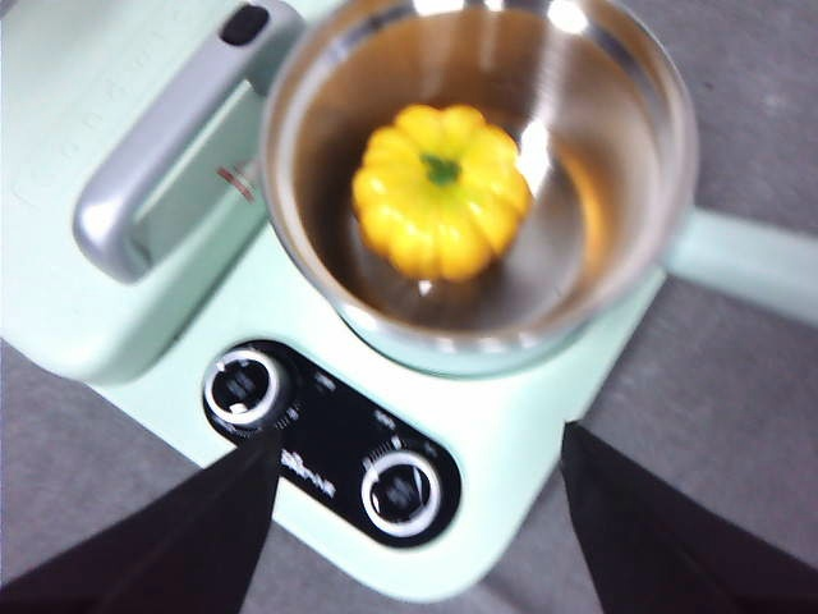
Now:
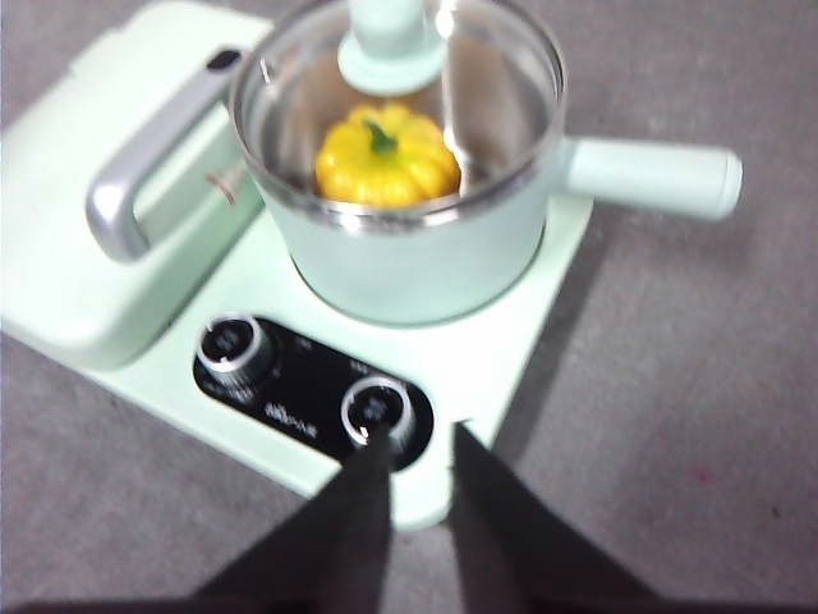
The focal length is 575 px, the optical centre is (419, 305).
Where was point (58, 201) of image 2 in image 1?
[39, 175]
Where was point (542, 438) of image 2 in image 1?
hidden
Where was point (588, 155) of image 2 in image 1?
[700, 235]
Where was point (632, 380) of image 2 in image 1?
[679, 434]
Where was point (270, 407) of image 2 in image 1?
[285, 454]
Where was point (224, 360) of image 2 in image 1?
[236, 409]
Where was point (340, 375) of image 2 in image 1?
[363, 426]
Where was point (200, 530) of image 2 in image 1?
hidden
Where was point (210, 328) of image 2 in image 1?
[221, 367]
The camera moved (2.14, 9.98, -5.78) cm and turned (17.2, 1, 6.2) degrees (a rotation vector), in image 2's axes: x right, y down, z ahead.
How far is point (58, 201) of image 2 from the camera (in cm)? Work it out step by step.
In image 1: (39, 175)
Lens distortion: small
Without the rotation = (39, 175) rotated by (-17.2, -1, -6.2) degrees = (26, 391)
Shift in y = 391 - 201 = 190 px
Pixels from centre = 391 - 305 = 86 px
Depth = (focal length * move down - pixels from centre * move ahead) / shift = (575 * 9.98 - 86 * (-5.78)) / 190 = (5738.5 - (-497.08)) / 190 = 6235.58 / 190 = 32.8 cm
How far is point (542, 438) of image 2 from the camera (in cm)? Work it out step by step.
In image 1: hidden, so can't triangulate
Depth by eye: about 32.7 cm
